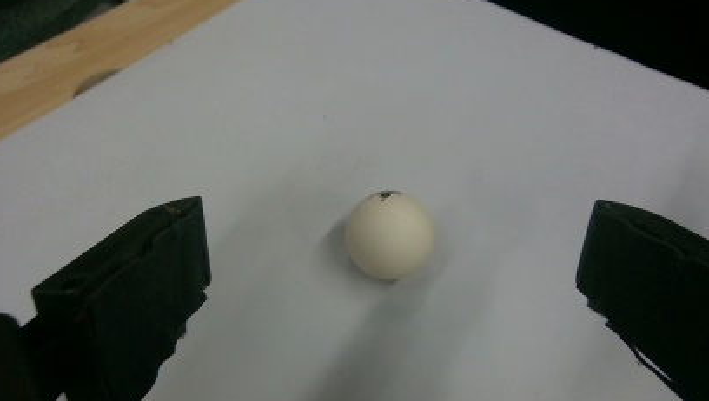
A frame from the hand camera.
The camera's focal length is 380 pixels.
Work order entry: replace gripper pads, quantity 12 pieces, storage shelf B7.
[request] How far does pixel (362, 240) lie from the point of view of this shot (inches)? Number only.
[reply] 6.3
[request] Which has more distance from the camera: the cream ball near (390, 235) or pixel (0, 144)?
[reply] pixel (0, 144)
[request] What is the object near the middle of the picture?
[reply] It is a small cream-colored ball with a dark mark on top.
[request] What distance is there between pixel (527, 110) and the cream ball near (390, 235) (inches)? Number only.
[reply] 6.2
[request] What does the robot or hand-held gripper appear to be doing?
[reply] It seems to be getting ready to grasp something lying between its open jaws.
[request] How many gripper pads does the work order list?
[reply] The work order lists 12 pieces.
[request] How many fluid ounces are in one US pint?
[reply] 16 fluid ounces
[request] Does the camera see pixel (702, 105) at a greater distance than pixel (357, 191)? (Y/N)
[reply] Y
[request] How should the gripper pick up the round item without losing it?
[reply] Center the jaws around it and close them slowly and evenly so it doesn't roll away.
